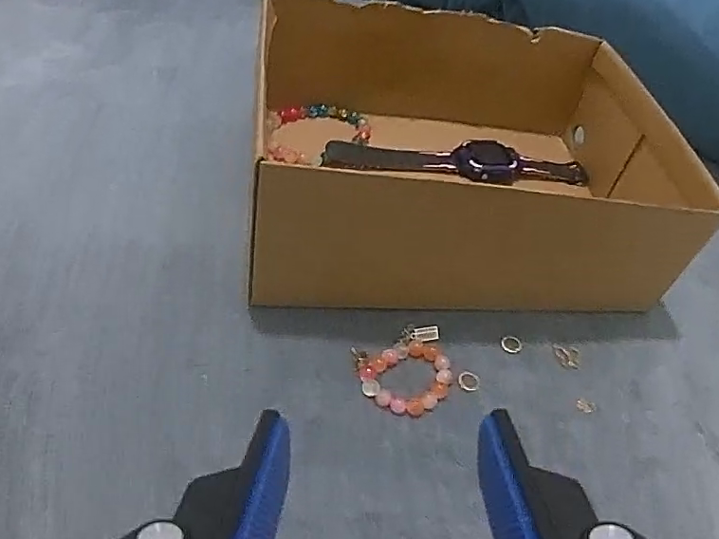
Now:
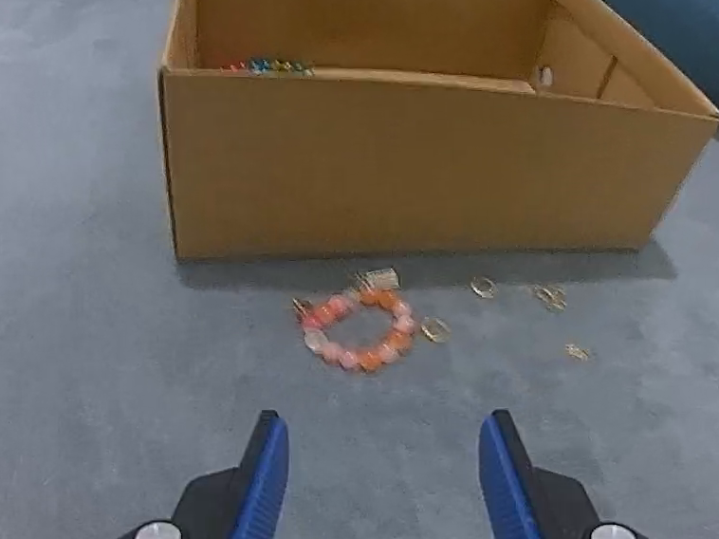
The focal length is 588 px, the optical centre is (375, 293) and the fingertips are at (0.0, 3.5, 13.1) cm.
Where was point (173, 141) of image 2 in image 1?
[260, 212]
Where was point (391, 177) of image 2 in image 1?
[443, 254]
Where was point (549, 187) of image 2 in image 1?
[576, 264]
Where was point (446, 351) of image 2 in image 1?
[478, 401]
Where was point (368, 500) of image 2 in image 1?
[413, 528]
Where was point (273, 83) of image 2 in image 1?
[349, 175]
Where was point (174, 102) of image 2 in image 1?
[264, 184]
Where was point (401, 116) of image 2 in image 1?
[459, 209]
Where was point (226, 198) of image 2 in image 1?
[299, 260]
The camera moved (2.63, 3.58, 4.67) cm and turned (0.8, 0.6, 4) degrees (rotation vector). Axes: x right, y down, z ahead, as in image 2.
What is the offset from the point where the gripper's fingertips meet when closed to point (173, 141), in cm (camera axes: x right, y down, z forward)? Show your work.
Match in image 1: (260, 212)
Lens distortion: too large to triangulate
Depth by eye: about 24.2 cm
Right of the camera: about -8.9 cm
Down from the camera: about -6.7 cm
Offset = (right, down, depth) - fingertips = (-8.9, -6.7, 24.2) - (0.0, 3.5, 13.1) = (-8.9, -10.2, 11.1) cm
Between the fingers? no
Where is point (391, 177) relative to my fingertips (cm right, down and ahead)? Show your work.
Match in image 1: (443, 254)
Lens distortion: small
Corrected for the turn = (443, 254) rotated by (-0.8, -0.6, -4) degrees = (434, 258)
Shift in y = 258 - 177 = 81 px
Pixels from centre = 258 - 293 = -35 px
Depth = (focal length * move down - pixels from centre * move ahead) / shift = (588 * 3.58 - (-35) * 4.67) / 81 = (2105.04 - (-163.45)) / 81 = 2268.49 / 81 = 28.0 cm
Right of the camera = (x - centre x) * depth / focal length = (391 - 375) * 28.0 / 588 = 0.8 cm
Down from the camera = (y - centre y) * depth / focal length = (177 - 293) * 28.0 / 588 = -5.5 cm
Offset = (right, down, depth) - fingertips = (0.8, -5.5, 28.0) - (0.0, 3.5, 13.1) = (0.8, -9.0, 14.9) cm
Between the fingers? no
